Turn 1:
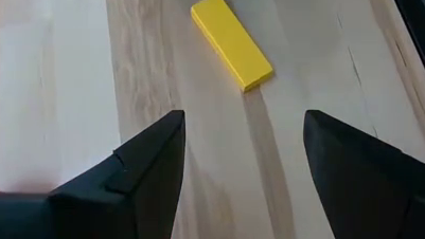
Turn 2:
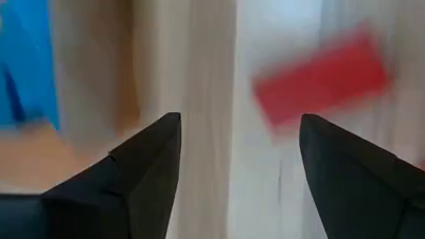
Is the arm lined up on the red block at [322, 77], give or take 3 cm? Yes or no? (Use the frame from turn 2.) No.
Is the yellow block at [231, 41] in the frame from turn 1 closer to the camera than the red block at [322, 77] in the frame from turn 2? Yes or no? No.
